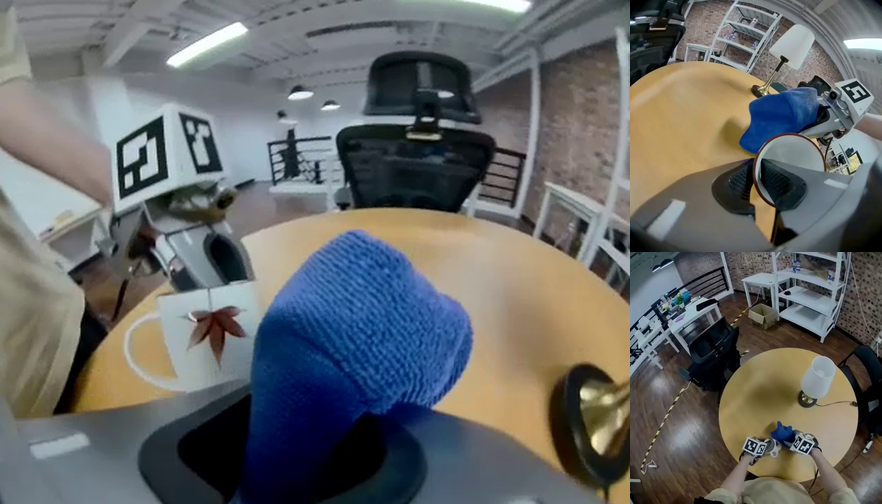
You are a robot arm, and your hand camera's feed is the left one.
3D distance between the blue cloth at (355, 332) and the spot at (186, 303) = 4.7 inches
spatial distance the spot at (372, 185) to the spot at (161, 204) = 29.0 inches
the blue cloth at (355, 332) depth from viewpoint = 2.3 inches
which nearer the spot at (210, 296) or the spot at (457, 123) = the spot at (210, 296)
sensor-to-spot at (472, 238) distance = 16.4 inches
